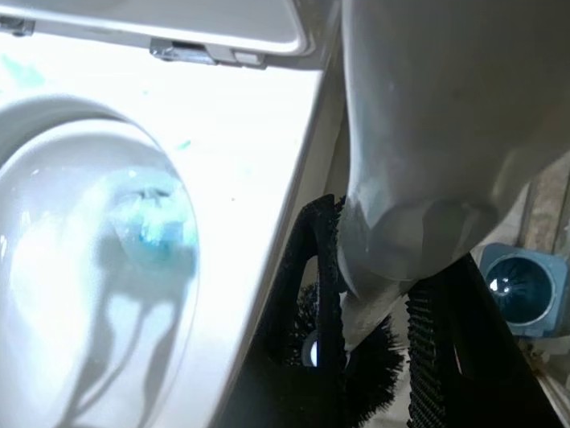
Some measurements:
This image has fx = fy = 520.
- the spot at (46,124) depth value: 21.0 in
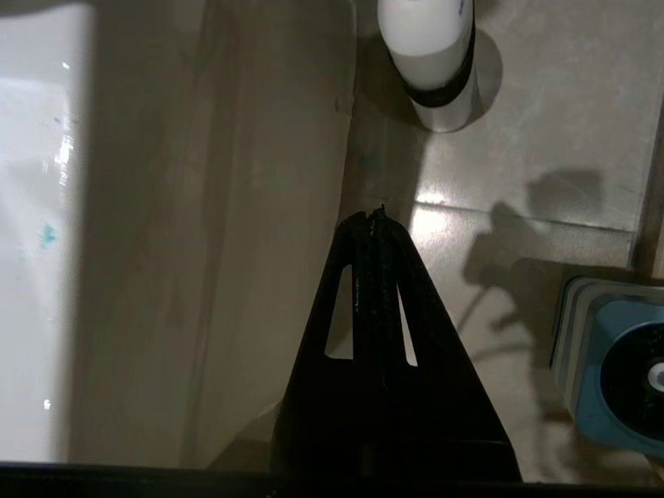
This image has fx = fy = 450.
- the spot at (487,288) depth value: 19.1 in
